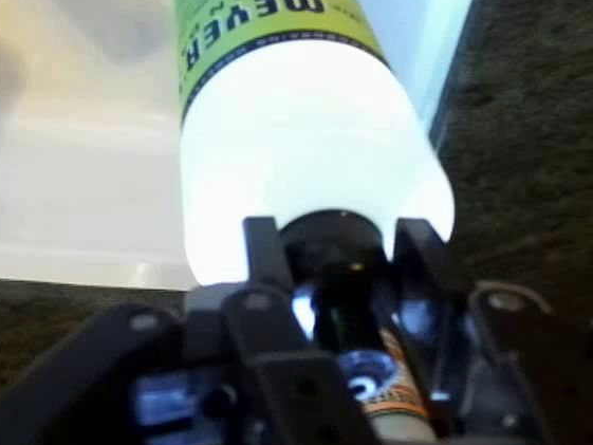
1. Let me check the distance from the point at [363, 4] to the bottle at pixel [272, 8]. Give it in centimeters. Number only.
40.0
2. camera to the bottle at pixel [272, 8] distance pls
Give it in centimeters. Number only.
20.1
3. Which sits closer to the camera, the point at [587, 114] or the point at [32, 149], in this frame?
point at [587, 114]
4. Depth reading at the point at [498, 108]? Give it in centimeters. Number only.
54.3
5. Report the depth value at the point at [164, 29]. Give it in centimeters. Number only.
70.1
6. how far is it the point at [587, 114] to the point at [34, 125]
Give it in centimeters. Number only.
46.4
